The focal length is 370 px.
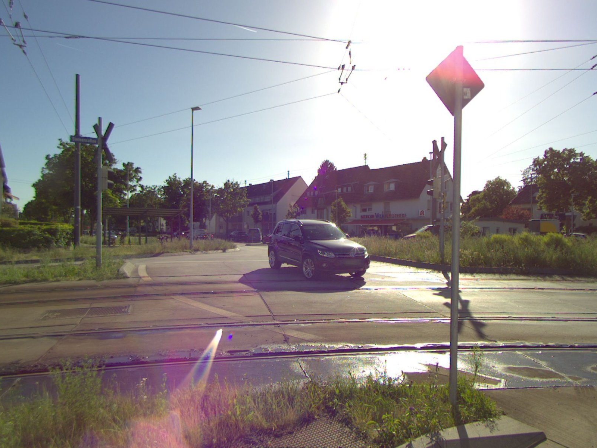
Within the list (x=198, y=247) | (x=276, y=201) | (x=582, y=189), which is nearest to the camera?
(x=198, y=247)

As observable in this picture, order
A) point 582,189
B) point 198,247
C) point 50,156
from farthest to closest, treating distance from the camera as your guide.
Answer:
point 582,189 > point 50,156 > point 198,247

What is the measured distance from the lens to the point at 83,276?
9.96m

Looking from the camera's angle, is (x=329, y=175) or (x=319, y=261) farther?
(x=329, y=175)

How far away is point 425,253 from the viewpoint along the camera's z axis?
13.8m

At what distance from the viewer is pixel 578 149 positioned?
44.7 metres

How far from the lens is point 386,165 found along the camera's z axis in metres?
55.9

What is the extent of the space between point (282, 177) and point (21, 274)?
69250 millimetres

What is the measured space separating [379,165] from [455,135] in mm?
55734

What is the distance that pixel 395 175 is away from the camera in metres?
51.9

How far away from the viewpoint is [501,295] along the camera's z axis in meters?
8.04

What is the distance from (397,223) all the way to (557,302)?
38.4 metres

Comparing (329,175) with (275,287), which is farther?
(329,175)

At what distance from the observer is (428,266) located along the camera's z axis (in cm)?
1278

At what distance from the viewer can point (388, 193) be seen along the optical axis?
162 ft

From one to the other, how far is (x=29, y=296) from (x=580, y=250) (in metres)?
16.0

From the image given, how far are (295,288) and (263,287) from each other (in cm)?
75

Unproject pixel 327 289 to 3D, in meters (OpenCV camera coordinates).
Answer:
(0.67, 1.44, 8.47)

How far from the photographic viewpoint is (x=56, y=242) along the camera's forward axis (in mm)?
21533

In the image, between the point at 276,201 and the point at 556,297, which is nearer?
the point at 556,297

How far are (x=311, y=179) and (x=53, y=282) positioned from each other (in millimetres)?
61055

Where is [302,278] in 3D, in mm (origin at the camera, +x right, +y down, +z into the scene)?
(109, 1456, 10225)

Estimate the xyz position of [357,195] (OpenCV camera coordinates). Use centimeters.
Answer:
(855, -398, 5406)
